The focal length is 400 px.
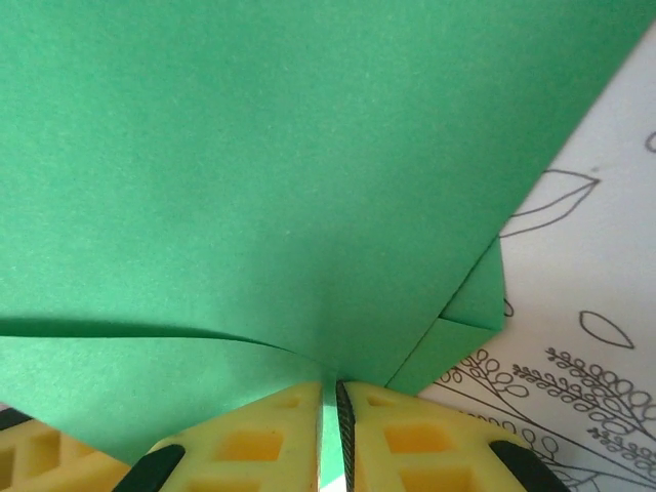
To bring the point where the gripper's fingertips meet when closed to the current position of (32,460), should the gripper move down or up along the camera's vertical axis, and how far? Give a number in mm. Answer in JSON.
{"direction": "down", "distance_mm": 17}

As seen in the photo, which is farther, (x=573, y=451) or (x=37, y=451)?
(x=37, y=451)

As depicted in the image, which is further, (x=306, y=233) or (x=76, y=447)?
(x=76, y=447)

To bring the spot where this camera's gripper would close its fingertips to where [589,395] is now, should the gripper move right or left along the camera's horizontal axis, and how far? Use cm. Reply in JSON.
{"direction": "right", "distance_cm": 3.6}

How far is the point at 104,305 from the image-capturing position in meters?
0.077

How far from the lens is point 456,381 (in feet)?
0.235

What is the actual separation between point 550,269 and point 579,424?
26 mm

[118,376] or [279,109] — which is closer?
[279,109]

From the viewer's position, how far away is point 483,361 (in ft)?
0.218

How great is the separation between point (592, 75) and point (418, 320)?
4.1cm

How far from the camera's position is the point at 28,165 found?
64 mm

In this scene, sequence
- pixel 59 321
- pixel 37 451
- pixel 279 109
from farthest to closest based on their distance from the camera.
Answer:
pixel 37 451 > pixel 59 321 > pixel 279 109

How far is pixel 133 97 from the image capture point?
0.059 m

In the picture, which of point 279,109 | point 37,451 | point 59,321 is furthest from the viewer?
point 37,451

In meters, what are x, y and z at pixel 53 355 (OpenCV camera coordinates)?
(-0.056, 0.022, 0.080)

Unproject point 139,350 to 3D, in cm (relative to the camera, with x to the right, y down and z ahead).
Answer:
(-3.9, 2.2, 8.2)

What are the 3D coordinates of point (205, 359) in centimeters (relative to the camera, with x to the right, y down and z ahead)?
(-2.6, 2.4, 8.4)

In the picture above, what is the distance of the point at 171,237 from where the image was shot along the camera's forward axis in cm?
7.1

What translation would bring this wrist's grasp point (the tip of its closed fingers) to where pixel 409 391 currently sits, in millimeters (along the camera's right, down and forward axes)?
(14, -8, -16)

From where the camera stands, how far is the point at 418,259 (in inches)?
2.39

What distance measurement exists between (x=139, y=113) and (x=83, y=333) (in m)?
0.047

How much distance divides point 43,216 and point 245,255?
0.035m

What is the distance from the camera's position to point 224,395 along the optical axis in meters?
0.089

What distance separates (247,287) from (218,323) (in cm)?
1.1

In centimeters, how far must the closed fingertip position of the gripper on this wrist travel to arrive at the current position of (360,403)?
1.9

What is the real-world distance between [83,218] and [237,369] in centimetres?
4.2

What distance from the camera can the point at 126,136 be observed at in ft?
0.204
